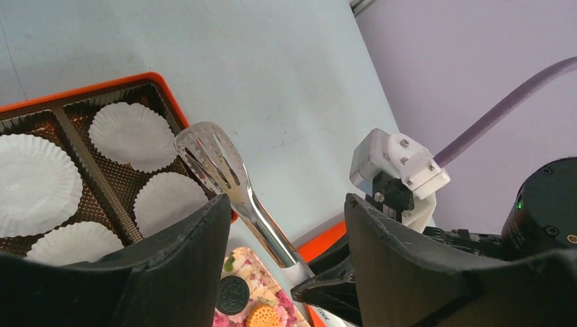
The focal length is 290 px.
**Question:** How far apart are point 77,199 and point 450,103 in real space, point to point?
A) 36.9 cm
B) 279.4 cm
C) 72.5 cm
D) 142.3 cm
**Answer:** C) 72.5 cm

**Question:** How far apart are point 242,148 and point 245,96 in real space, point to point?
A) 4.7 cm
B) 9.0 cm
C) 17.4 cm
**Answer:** B) 9.0 cm

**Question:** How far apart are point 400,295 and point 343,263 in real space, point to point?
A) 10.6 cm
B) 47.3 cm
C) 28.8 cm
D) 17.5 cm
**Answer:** D) 17.5 cm

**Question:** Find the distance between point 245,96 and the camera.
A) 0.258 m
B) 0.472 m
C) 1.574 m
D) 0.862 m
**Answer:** B) 0.472 m

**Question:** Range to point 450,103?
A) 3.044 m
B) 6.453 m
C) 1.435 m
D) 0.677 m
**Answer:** D) 0.677 m

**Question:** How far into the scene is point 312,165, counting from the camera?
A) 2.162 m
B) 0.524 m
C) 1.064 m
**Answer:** B) 0.524 m

